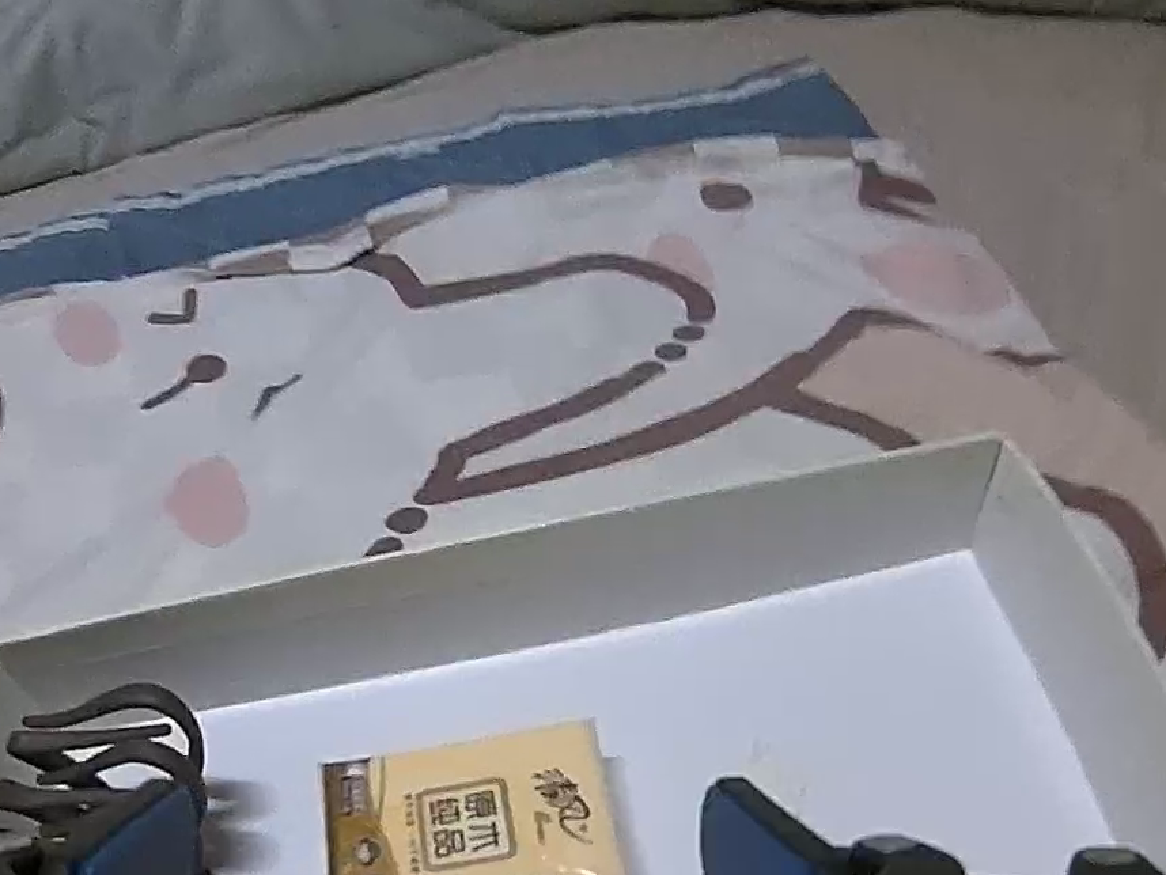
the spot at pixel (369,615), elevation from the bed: 2.6 cm.
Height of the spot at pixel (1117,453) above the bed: 2.8 cm.
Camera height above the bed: 25.6 cm.
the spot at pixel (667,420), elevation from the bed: 0.0 cm.
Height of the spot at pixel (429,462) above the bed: 0.0 cm.
